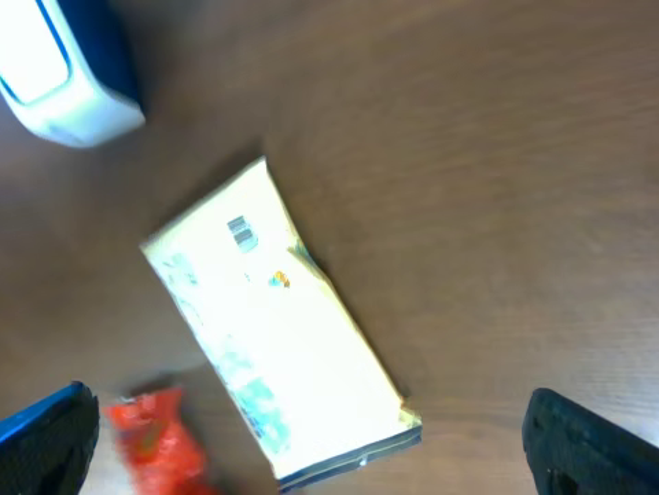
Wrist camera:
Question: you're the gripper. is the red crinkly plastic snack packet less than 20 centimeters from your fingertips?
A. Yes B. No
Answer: B

